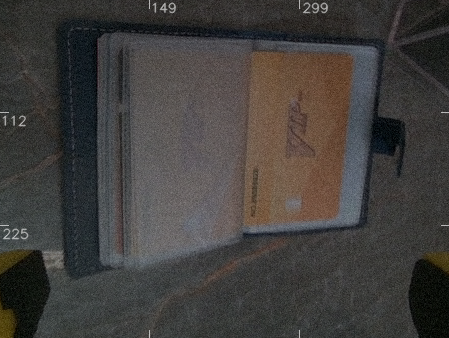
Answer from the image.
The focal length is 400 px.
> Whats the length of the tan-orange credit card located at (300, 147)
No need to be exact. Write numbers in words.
Eight centimetres
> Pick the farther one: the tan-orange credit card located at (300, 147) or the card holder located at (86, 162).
The tan-orange credit card
